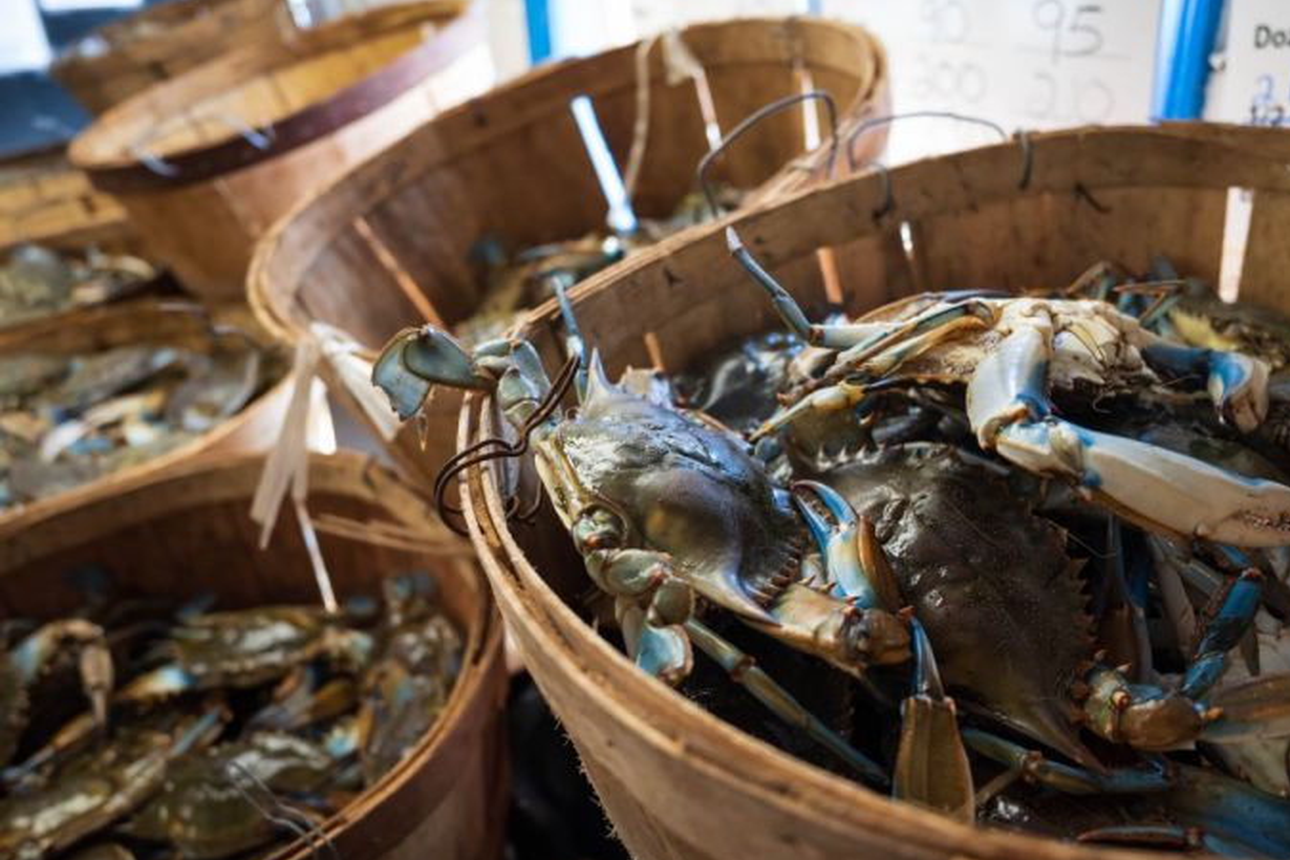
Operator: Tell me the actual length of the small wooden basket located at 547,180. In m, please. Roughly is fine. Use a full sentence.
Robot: At full length, the small wooden basket located at 547,180 measures close to 0.49 m.
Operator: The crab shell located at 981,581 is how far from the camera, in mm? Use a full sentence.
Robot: The z-distance from the camera to the crab shell located at 981,581 is 413 mm.
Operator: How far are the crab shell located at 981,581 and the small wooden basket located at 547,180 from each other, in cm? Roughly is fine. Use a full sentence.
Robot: The estimated distance from the small wooden basket located at 547,180 to the crab shell located at 981,581 is 67 cm.
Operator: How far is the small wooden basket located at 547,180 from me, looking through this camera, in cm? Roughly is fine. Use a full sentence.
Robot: Along the camera's viewing axis, the small wooden basket located at 547,180 is 99 cm out.
